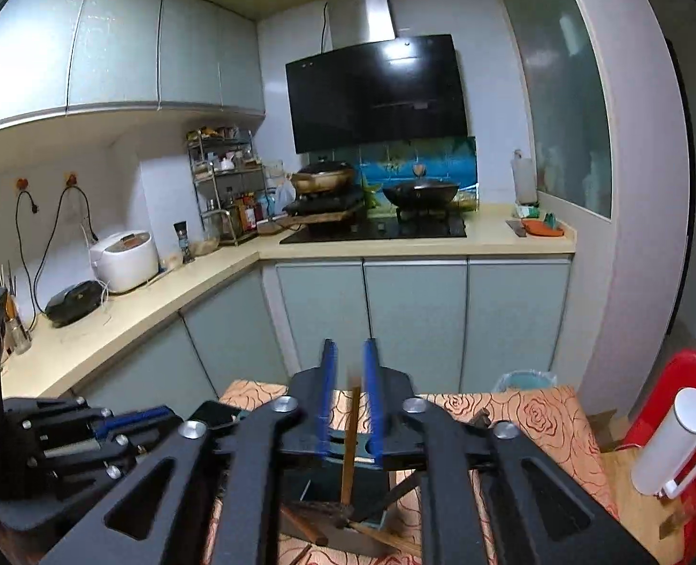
Q1. Measure how far the bin seen at (524, 380) and the holder seen at (329, 485) are from each other. Round it. Tell me briefly.
A1. It comes to 1.02 m.

Q2. Measure how far the surface at (399, 54) and the surface at (483, 100) are from each other. Round it. Tell me briefly.
A2. It comes to 0.46 m.

Q3. Measure how far the surface at (497, 245) and the surface at (261, 260) are from each other. Round it. Tell me briefly.
A3. It comes to 0.90 m.

